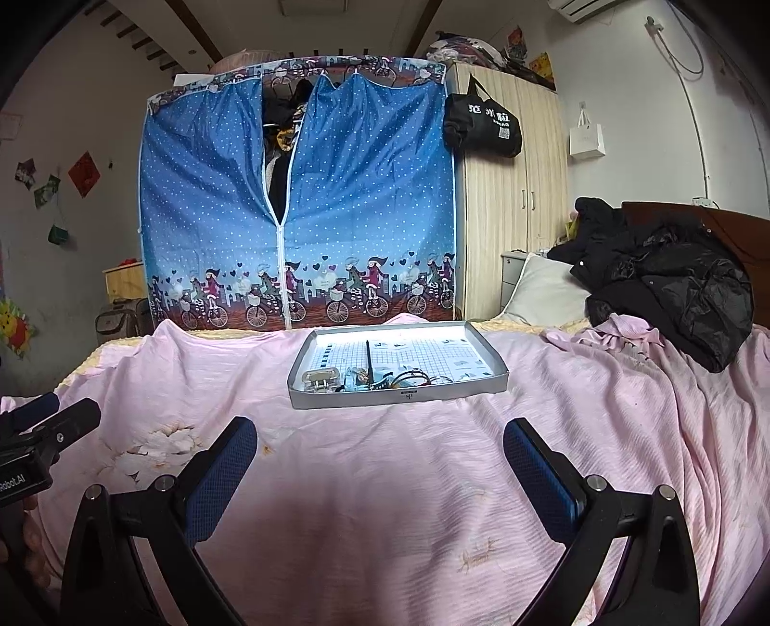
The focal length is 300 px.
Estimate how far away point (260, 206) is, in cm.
109.8
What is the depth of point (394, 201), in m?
1.155
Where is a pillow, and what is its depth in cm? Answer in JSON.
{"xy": [544, 289], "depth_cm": 88.1}
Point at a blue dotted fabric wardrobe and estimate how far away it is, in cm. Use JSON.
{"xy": [299, 193], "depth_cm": 113.6}
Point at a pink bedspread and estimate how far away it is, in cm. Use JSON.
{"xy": [385, 482], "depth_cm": 28.1}
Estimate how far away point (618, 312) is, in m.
0.604
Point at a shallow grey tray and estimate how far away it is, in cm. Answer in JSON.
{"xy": [402, 397], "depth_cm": 43.3}
